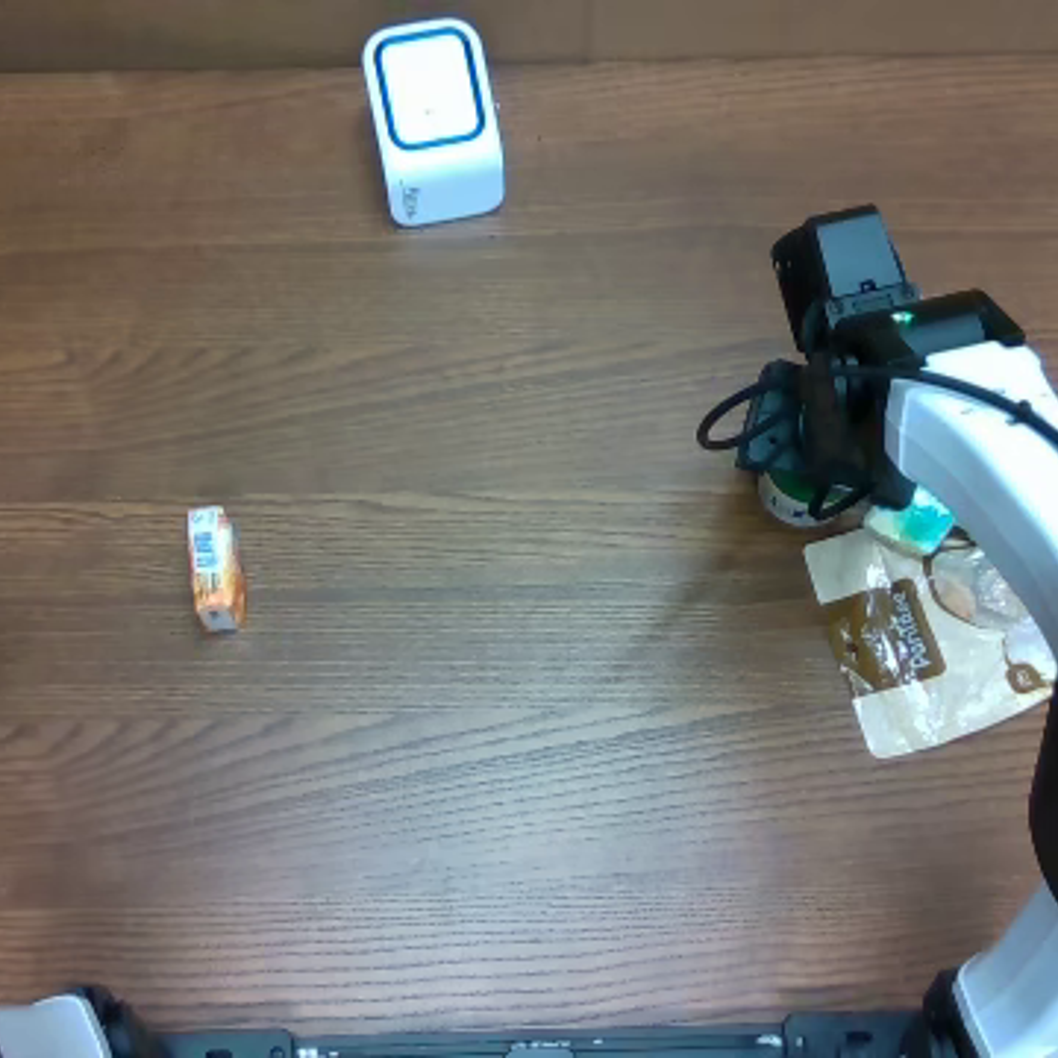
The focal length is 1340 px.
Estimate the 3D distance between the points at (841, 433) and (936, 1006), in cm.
31.2
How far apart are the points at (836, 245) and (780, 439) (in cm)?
14.8
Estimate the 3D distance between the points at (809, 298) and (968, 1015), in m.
0.376
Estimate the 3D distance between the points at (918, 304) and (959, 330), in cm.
3.0
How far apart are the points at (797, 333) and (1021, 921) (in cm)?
31.5
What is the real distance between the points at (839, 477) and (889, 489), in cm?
3.0
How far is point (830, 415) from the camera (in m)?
0.649
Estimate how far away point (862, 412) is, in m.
0.644
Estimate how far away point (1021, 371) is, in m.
0.589
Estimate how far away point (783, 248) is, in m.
0.726
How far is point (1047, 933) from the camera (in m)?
0.580
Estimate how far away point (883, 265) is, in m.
0.693
